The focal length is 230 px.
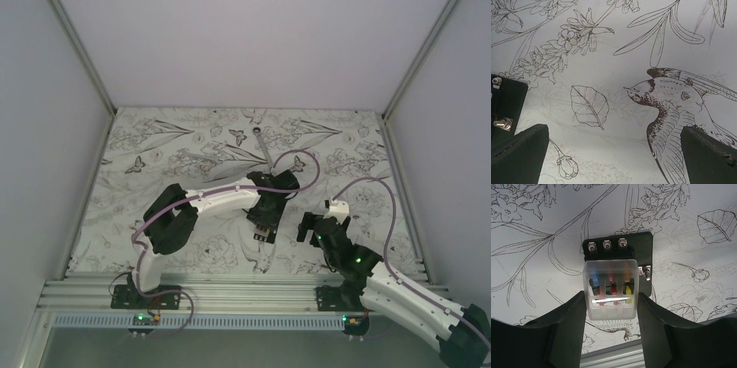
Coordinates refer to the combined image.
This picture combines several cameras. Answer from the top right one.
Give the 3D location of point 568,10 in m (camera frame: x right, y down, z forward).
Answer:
(-0.045, -0.081, 0.236)

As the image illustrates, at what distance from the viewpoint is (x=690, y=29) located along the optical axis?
0.688 feet

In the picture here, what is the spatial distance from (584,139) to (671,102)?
0.09m

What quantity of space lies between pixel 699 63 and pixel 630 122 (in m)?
0.08

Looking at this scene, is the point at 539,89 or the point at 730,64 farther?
the point at 539,89

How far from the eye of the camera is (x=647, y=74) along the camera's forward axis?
0.21m

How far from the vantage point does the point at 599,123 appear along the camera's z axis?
0.695 ft

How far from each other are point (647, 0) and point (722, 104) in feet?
0.38

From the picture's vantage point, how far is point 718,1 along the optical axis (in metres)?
0.21

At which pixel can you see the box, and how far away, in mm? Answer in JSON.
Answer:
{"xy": [497, 99], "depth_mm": 230}

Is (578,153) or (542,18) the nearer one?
(578,153)

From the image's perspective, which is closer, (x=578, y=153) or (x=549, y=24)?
(x=578, y=153)

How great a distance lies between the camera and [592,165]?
20.7cm

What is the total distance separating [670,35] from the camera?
0.21 meters

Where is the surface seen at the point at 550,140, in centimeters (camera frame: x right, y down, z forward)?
(-6.0, 4.6, 21.8)

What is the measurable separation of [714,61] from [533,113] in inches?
6.82

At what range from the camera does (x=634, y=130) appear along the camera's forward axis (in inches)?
8.06

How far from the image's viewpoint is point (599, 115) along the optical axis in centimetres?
21.3
